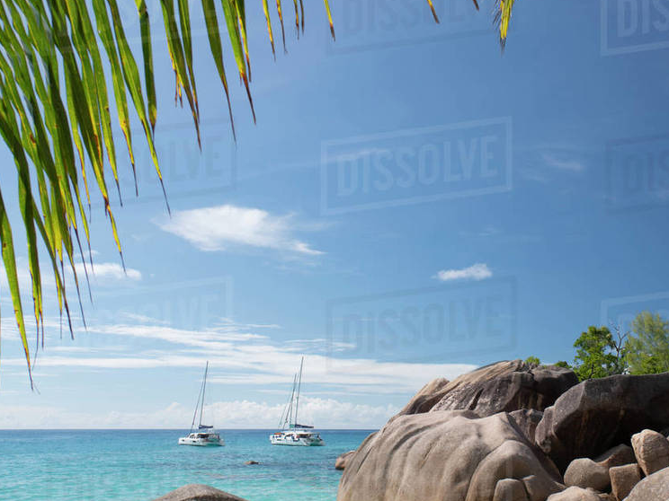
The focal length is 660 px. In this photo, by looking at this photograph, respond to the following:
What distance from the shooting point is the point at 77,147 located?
53.9 inches

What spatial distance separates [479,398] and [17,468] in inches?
1393

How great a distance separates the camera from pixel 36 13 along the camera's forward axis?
125 centimetres

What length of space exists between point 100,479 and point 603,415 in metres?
31.3

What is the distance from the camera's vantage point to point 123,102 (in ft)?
4.38

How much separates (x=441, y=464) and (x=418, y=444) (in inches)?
26.8

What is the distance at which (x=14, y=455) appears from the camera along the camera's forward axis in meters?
55.6

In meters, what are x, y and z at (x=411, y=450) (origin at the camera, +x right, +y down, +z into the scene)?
(1.19, 3.06, 9.94)

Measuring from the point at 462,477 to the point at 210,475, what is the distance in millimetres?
30995

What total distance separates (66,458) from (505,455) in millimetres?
49393

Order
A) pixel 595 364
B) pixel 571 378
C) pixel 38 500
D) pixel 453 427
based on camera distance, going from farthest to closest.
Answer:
pixel 595 364 > pixel 38 500 > pixel 571 378 > pixel 453 427

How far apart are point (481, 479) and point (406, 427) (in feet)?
6.78

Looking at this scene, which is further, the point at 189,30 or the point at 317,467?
the point at 317,467

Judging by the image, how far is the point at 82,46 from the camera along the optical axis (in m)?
1.27

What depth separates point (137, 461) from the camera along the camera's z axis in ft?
158

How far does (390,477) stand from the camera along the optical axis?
972 centimetres

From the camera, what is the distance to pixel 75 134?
136 centimetres

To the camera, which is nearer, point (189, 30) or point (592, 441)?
point (189, 30)

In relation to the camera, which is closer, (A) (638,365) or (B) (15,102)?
(B) (15,102)

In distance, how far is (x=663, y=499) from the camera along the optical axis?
6.36 m

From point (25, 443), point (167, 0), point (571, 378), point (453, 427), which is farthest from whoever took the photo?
point (25, 443)

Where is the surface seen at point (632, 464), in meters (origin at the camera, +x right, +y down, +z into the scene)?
(4.46, 3.21, 9.39)

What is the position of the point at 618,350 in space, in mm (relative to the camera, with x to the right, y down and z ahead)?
(16943, 5993, 37628)
